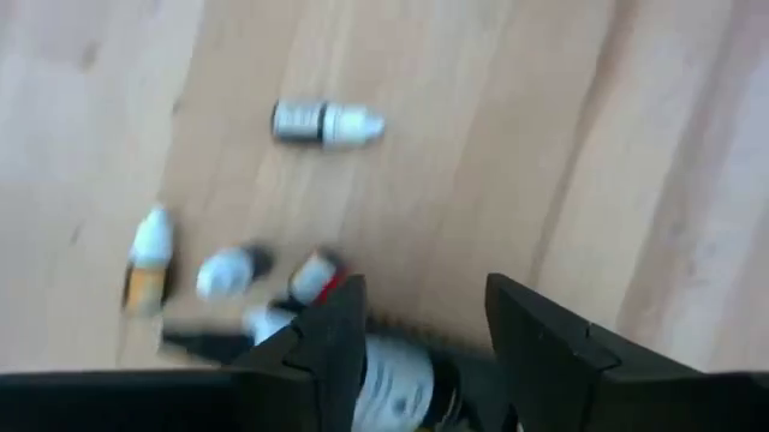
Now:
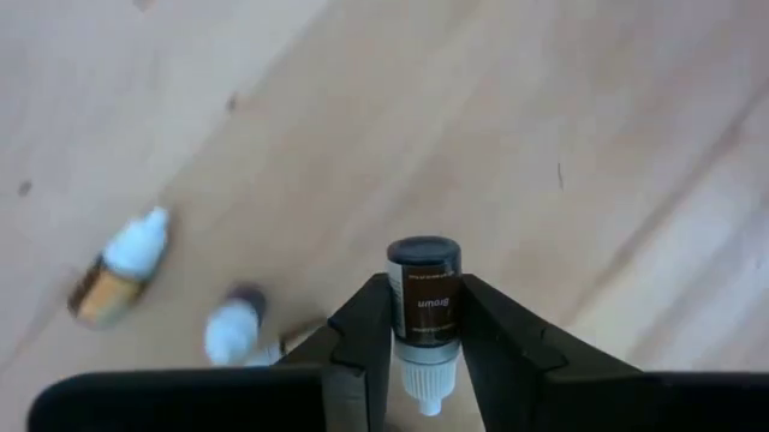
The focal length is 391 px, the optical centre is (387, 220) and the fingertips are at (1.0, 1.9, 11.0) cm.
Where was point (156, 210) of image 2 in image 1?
[153, 212]
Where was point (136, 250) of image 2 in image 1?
[150, 245]
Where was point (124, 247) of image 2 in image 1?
[140, 247]
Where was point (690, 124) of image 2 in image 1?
out of view
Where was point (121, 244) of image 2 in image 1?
[137, 245]
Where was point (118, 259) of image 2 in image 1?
[139, 257]
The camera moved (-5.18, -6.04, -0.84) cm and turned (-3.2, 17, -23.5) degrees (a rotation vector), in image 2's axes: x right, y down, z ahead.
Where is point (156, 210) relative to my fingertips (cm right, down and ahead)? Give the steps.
Match in image 1: (153, 212)
Lens distortion: small
Corrected for the turn = (153, 212) rotated by (3.2, -17, 23.5) degrees = (-9, 38)
Disparity in y = 38 - 210 = -172 px
Pixels from centre = 38 - 220 = -182 px
Depth = (focal length * move down - pixels from centre * move ahead) / disparity = (391 * (-6.04) - (-182) * (-0.84)) / (-172) = (-2361.64 - 152.88) / (-172) = -2514.52 / (-172) = 14.6 cm
Right of the camera = (x - centre x) * depth / focal length = (156 - 387) * 14.6 / 391 = -8.6 cm
Down from the camera = (y - centre y) * depth / focal length = (210 - 220) * 14.6 / 391 = -0.4 cm
From the fingertips = (right, down, depth) - fingertips = (-8.6, -0.4, 14.6) - (1.0, 1.9, 11.0) = (-9.6, -2.3, 3.6) cm
Would the fingertips close on that exact spot? no
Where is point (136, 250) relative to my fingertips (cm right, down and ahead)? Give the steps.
Match in image 1: (150, 245)
Lens distortion: small
Corrected for the turn = (150, 245) rotated by (3.2, -17, 23.5) degrees = (-30, 75)
Disparity in y = 75 - 250 = -175 px
Pixels from centre = 75 - 220 = -145 px
Depth = (focal length * move down - pixels from centre * move ahead) / disparity = (391 * (-6.04) - (-145) * (-0.84)) / (-175) = (-2361.64 - 121.8) / (-175) = -2483.44 / (-175) = 14.2 cm
Right of the camera ≈ -9.3 cm
Down from the camera ≈ 1.1 cm
From the fingertips = (right, down, depth) - fingertips = (-9.3, 1.1, 14.2) - (1.0, 1.9, 11.0) = (-10.3, -0.8, 3.2) cm
Would the fingertips close on that exact spot? no
